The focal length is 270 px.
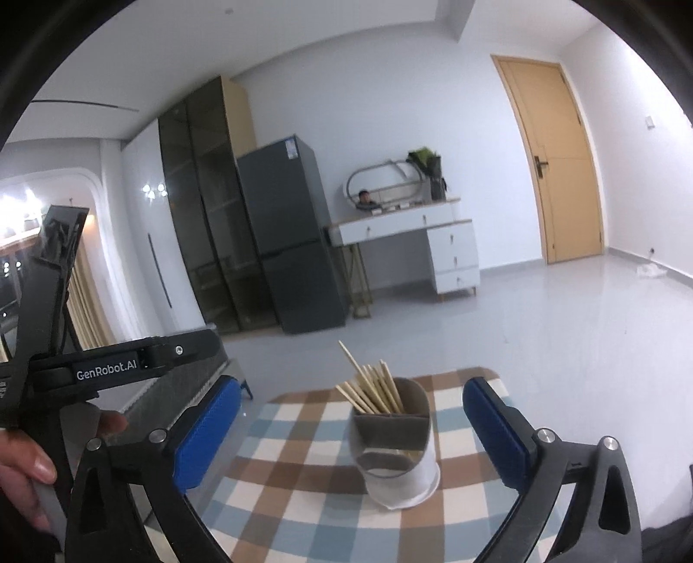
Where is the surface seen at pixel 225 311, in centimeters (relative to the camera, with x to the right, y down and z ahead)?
(-109.5, 9.1, 210.2)

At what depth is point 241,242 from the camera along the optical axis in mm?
1872

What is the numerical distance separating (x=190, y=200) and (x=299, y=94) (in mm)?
1330

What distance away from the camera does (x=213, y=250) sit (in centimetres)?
192.6

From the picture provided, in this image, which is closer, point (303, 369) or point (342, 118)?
point (303, 369)

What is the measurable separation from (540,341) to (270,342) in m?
1.790

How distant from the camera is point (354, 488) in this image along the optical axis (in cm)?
35.7

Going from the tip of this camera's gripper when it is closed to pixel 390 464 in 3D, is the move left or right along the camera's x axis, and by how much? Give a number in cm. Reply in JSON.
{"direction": "right", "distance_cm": 4.6}

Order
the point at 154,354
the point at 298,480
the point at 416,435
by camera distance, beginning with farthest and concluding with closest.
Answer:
the point at 298,480 → the point at 416,435 → the point at 154,354

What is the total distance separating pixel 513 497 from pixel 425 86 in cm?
256.0

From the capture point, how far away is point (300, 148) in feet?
5.183

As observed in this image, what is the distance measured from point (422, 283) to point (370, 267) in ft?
1.548

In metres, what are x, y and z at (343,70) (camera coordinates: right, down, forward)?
(-0.091, -2.015, 1.699)

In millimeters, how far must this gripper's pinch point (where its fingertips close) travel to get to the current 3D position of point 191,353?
99

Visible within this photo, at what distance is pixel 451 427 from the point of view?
433 mm

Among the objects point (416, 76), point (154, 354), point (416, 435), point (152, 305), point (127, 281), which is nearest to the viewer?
point (154, 354)

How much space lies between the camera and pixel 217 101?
1.491 m

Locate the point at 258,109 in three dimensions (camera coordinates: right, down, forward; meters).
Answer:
(-0.875, -1.765, 1.890)

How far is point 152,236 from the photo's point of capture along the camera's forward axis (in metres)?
1.958

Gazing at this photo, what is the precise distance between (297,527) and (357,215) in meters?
2.125

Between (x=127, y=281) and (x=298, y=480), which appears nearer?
(x=298, y=480)

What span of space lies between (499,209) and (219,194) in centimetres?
230.3

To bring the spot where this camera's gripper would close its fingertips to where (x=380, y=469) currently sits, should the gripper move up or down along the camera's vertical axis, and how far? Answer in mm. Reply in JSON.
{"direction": "down", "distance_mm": 179}

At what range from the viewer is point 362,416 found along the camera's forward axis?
0.336 m

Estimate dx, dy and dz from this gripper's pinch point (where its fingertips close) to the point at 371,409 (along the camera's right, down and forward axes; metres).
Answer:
(0.024, 0.114, 0.218)

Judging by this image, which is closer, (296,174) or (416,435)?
(416,435)

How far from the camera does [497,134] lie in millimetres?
1729
